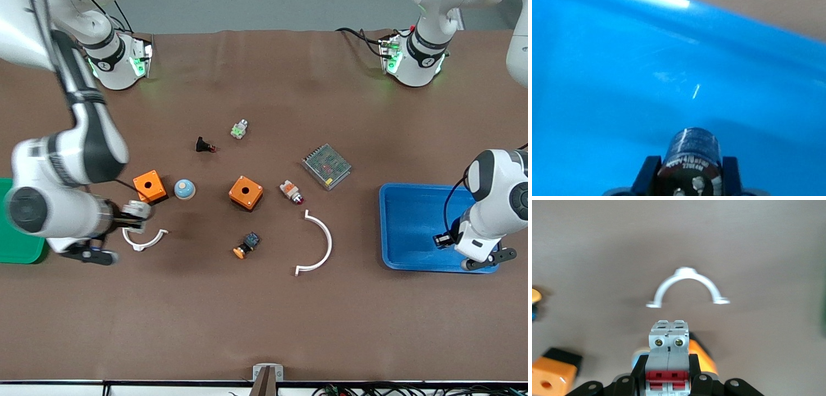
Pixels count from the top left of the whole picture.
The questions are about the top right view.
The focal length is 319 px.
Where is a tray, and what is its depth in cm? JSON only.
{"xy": [602, 72], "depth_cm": 21.1}
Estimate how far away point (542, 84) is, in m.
0.214
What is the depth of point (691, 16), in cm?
17.5
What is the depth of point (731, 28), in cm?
17.5
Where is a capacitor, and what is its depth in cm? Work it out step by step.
Location: (689, 172)
Edges: (656, 175), (721, 175)
Size in the image = 721 - 656 = 65 px
Actual size ≈ 2.8 cm
Distance from the camera = focal length * actual size / size in the image = 319 * 2.8 / 65 = 13.7 cm
